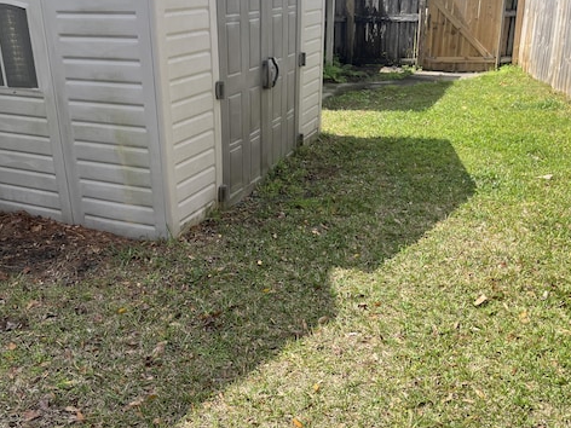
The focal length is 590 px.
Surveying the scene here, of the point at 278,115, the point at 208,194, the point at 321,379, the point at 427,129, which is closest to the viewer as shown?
the point at 321,379

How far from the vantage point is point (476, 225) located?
180 inches

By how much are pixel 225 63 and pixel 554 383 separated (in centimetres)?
317

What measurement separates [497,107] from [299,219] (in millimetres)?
4661

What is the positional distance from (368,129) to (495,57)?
17.2ft

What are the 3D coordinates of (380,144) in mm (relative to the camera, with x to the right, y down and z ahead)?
(1078, -794, 6836)

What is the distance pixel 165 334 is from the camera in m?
3.26

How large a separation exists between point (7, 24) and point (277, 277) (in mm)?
2593

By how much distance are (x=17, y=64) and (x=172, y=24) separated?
4.09ft

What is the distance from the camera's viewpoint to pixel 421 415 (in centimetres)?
268

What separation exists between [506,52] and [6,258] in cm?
1018

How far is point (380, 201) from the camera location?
5.14m

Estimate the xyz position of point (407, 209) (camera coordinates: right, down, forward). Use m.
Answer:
(1.00, -0.03, 4.95)

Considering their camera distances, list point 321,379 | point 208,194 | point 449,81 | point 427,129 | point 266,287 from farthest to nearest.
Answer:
point 449,81, point 427,129, point 208,194, point 266,287, point 321,379

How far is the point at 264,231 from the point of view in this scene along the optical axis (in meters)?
4.56

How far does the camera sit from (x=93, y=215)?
4403mm

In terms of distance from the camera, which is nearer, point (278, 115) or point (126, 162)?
point (126, 162)

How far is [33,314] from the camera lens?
11.2 ft

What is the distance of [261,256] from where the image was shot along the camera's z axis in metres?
4.15

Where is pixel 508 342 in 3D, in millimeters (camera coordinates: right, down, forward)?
(1170, 678, 3176)

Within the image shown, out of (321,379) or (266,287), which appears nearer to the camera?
(321,379)

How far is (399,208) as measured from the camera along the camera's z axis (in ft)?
16.3

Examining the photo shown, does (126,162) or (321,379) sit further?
(126,162)
